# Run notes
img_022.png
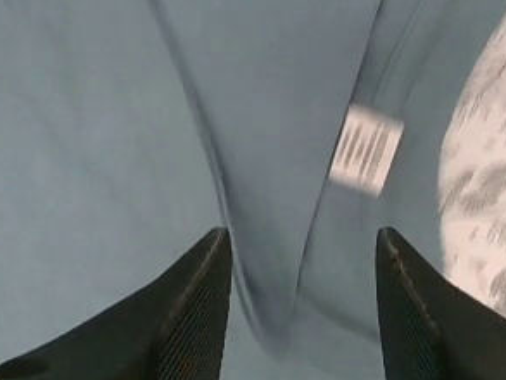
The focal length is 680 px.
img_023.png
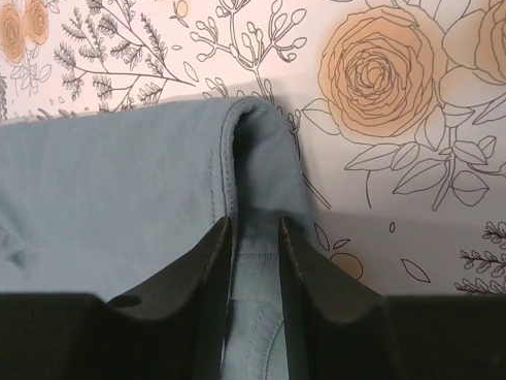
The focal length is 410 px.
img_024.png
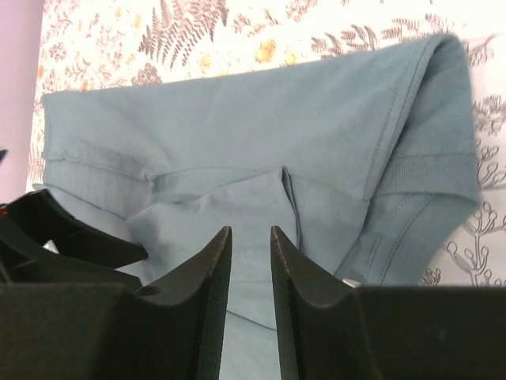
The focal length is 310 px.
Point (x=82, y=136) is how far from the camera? 18.7 in
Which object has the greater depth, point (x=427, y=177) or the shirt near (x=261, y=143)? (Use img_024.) the shirt near (x=261, y=143)
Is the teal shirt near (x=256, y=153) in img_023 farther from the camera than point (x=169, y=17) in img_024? no
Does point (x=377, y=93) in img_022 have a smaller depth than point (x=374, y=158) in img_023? no
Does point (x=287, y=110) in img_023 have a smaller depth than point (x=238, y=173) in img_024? yes
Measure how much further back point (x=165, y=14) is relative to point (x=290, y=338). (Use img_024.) 10.4 in
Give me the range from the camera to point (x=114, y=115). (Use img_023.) 8.2 in
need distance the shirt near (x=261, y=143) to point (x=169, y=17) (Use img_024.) 7.9 in
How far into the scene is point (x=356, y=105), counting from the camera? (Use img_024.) 7.7 in
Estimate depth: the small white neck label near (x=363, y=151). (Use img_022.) 10.1 in
